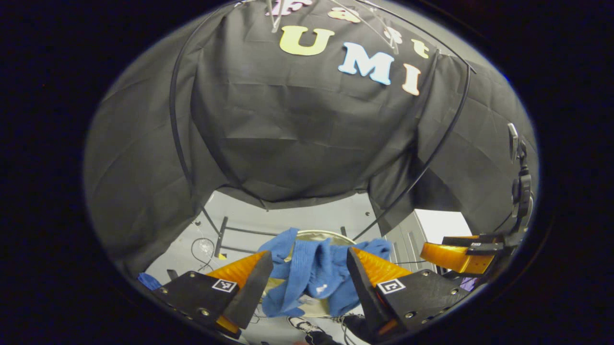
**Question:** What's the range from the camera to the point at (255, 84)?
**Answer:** 662 millimeters.

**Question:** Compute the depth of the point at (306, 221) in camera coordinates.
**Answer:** 1235 millimeters.

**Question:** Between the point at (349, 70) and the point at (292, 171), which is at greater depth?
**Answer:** The point at (292, 171).

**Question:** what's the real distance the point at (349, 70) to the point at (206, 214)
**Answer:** 1270 millimeters.

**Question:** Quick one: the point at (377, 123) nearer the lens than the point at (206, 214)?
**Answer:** No.

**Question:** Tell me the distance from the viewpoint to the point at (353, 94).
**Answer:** 746 millimeters.

